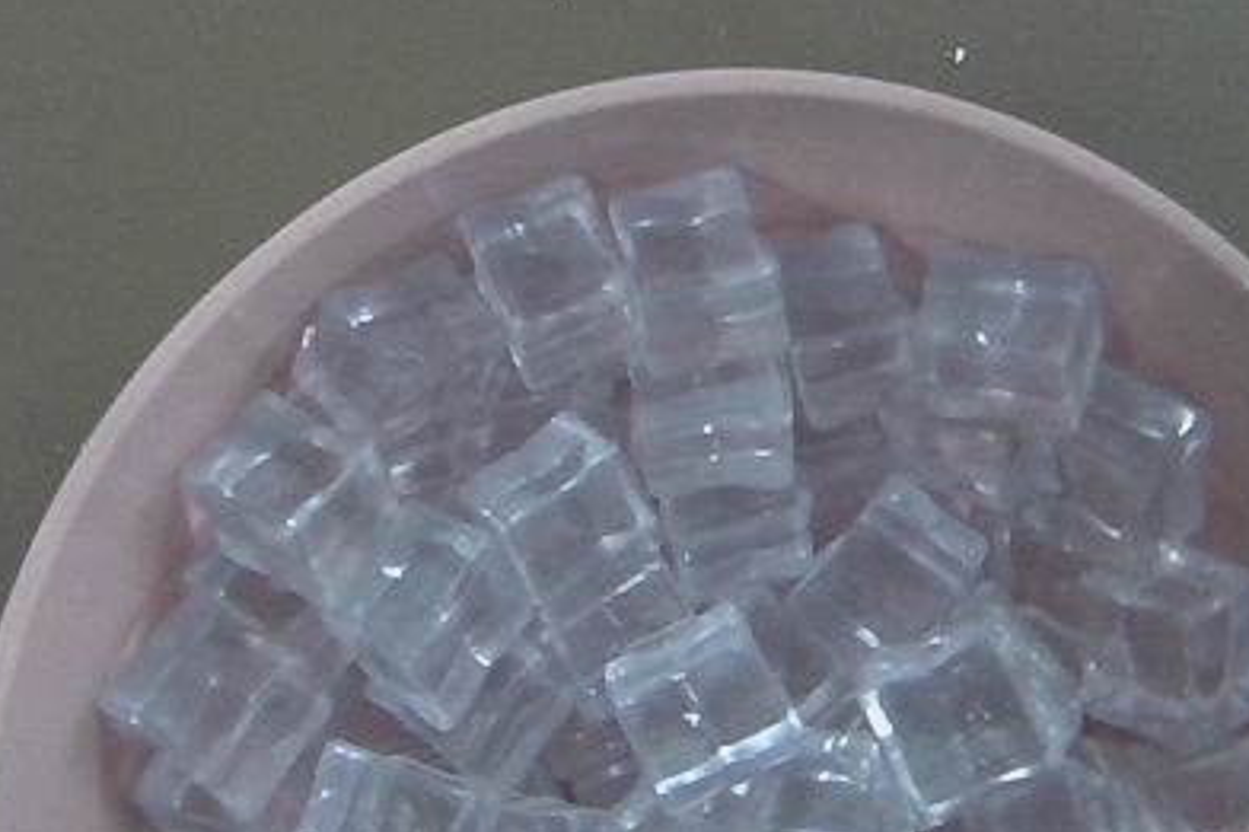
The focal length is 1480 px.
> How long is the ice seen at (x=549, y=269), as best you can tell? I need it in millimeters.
31
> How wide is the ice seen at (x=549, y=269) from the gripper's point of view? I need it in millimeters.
22
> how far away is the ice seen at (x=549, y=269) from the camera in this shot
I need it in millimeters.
228
